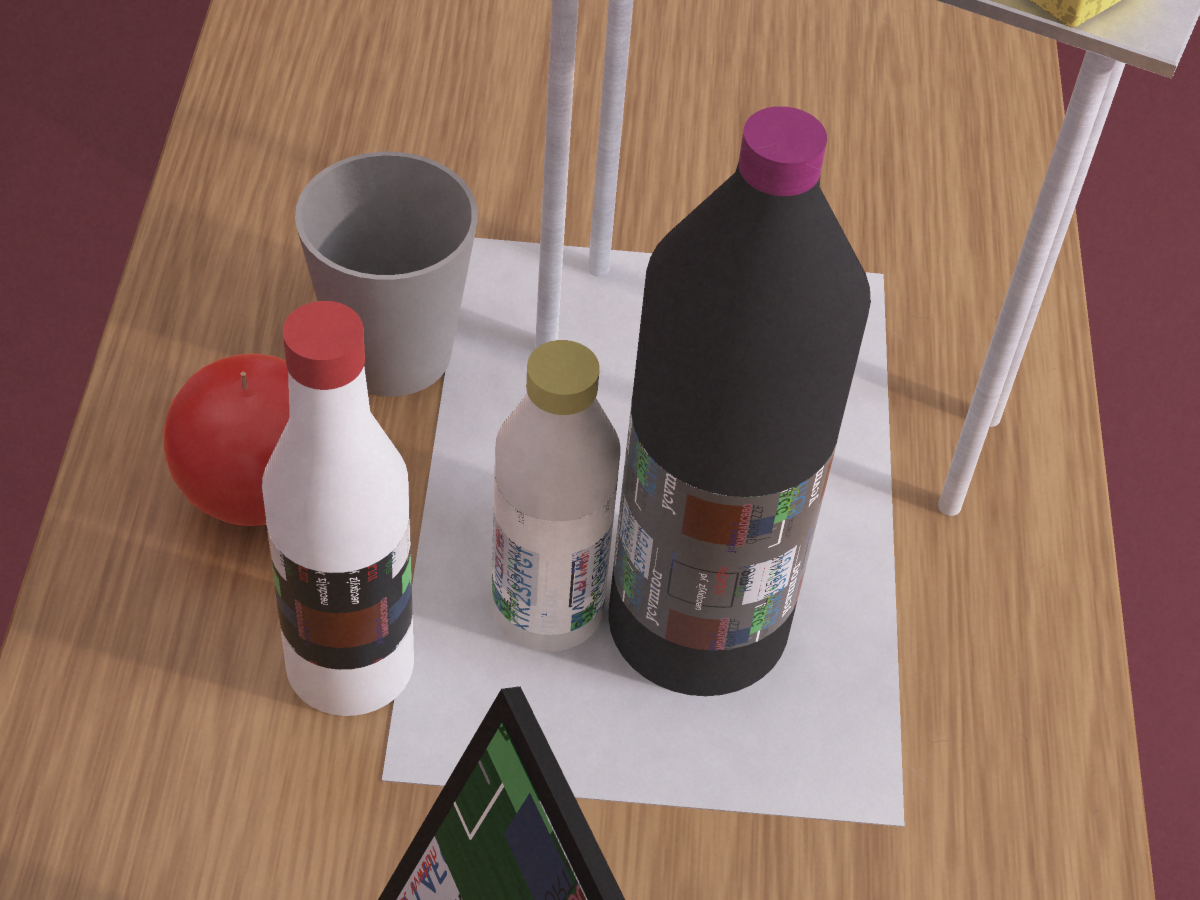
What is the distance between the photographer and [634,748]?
2.870ft

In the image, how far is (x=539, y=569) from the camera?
2.796ft

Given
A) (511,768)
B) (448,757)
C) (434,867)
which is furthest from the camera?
(448,757)

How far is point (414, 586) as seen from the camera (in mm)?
923

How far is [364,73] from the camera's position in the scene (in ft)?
3.793

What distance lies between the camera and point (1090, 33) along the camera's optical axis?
73.1 cm

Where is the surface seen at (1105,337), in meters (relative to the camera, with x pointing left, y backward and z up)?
(-0.523, -1.972, 0.116)

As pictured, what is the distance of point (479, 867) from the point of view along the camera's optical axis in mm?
687

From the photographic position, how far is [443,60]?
1168 millimetres

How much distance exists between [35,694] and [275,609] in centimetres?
11.6

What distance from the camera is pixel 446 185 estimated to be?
0.963 metres

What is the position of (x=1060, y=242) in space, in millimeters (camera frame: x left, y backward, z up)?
(-218, -902, 98)

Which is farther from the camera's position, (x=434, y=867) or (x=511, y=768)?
(x=434, y=867)

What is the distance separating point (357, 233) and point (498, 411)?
11.8 cm

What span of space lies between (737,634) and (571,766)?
97mm

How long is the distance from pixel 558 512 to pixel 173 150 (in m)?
0.418

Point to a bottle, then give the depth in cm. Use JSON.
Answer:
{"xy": [554, 503], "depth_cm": 81.3}

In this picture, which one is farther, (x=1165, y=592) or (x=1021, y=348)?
(x=1165, y=592)
